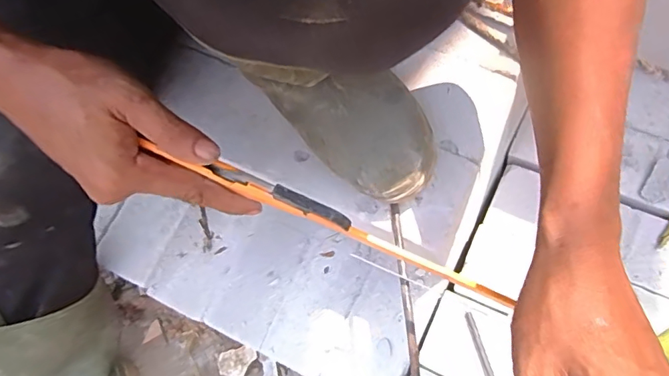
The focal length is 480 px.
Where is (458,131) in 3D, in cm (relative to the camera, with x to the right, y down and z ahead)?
(12.6, -5.6, 46.9)

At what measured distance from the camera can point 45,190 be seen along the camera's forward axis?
54.6 centimetres

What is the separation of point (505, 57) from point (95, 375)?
76.6cm

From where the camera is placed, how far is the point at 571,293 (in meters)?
0.226

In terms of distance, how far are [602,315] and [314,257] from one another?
506 mm

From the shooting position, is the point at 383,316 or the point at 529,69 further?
the point at 383,316

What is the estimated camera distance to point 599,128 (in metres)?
0.237

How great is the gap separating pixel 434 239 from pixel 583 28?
0.243m

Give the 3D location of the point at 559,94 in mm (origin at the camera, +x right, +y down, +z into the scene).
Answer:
(127, -53, 254)

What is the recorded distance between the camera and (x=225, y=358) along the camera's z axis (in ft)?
2.943

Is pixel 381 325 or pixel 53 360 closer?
pixel 381 325

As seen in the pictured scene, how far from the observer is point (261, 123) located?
20.89 inches

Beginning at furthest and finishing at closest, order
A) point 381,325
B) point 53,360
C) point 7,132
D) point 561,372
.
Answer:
point 53,360 > point 381,325 > point 7,132 > point 561,372

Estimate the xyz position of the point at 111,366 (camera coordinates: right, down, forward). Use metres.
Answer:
(-0.351, 0.292, 0.860)

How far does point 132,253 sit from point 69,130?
0.472 meters

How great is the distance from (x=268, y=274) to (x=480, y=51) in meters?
0.426

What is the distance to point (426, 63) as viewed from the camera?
0.501 m

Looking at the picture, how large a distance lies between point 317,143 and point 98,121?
18.2 centimetres

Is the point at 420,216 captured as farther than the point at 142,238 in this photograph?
No

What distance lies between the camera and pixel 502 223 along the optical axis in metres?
0.633

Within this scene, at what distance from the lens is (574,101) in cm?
24.2

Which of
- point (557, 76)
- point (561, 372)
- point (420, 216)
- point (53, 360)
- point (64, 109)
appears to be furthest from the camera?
point (53, 360)

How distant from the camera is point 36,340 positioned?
70.1 cm
